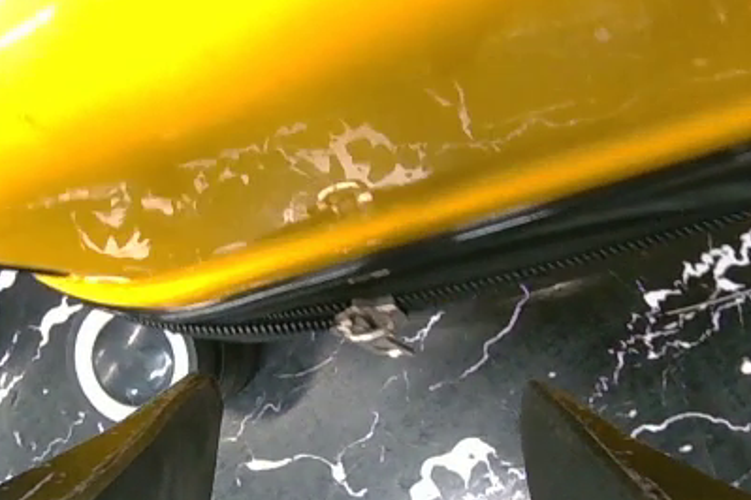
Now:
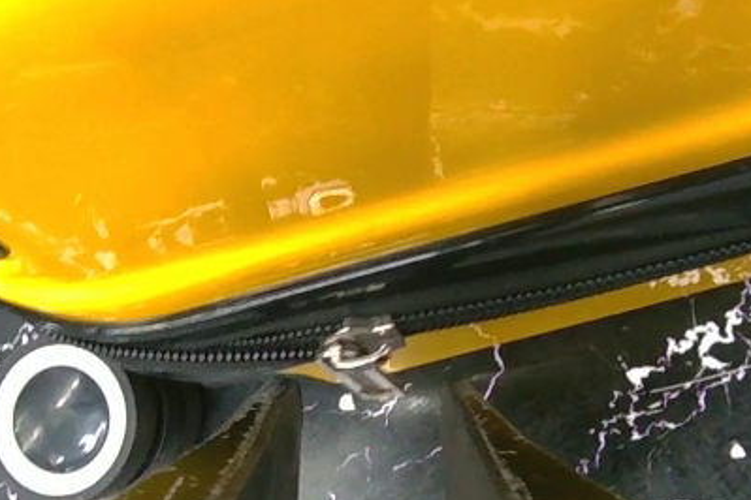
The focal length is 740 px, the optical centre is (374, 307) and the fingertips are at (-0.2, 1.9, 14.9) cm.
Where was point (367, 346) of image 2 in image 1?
[376, 321]
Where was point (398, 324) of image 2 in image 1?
[400, 303]
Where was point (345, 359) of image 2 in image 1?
[355, 333]
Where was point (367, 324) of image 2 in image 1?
[373, 303]
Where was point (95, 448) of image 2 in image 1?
[163, 383]
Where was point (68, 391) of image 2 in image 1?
[138, 335]
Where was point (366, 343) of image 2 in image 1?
[374, 317]
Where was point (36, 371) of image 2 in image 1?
[107, 317]
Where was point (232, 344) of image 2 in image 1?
[260, 320]
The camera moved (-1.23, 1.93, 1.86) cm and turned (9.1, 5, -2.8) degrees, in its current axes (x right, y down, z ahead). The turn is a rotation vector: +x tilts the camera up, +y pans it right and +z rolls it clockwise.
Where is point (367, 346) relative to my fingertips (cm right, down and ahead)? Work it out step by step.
In image 1: (376, 321)
Lens distortion: small
Without the rotation = (376, 321) rotated by (-9.1, -5, 2.8) degrees = (307, 439)
Disparity in y = 439 - 346 = 93 px
Pixels from centre = 439 - 307 = 132 px
Depth = (focal length · move down - pixels from centre · move ahead) / disparity = (740 · 1.93 - 132 · 1.86) / 93 = (1428.2 - 245.52) / 93 = 1182.68 / 93 = 12.7 cm
Right of the camera = (x - centre x) · depth / focal length = (367 - 374) · 12.7 / 740 = -0.1 cm
Down from the camera = (y - centre y) · depth / focal length = (346 - 307) · 12.7 / 740 = 0.7 cm
Offset = (right, down, depth) - fingertips = (-0.1, 0.7, 12.7) - (-0.2, 1.9, 14.9) = (0.1, -1.2, -2.2) cm
Between the fingers? no
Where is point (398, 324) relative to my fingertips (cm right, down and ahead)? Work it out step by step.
In image 1: (400, 303)
Lens distortion: small
Without the rotation = (400, 303) rotated by (-9.1, -5, 2.8) degrees = (332, 421)
Disparity in y = 421 - 324 = 97 px
Pixels from centre = 421 - 307 = 114 px
Depth = (focal length · move down - pixels from centre · move ahead) / disparity = (740 · 1.93 - 114 · 1.86) / 97 = (1428.2 - 212.04) / 97 = 1216.16 / 97 = 12.5 cm
Right of the camera = (x - centre x) · depth / focal length = (398 - 374) · 12.5 / 740 = 0.4 cm
Down from the camera = (y - centre y) · depth / focal length = (324 - 307) · 12.5 / 740 = 0.3 cm
Offset = (right, down, depth) - fingertips = (0.4, 0.3, 12.5) - (-0.2, 1.9, 14.9) = (0.6, -1.6, -2.4) cm
Between the fingers? no
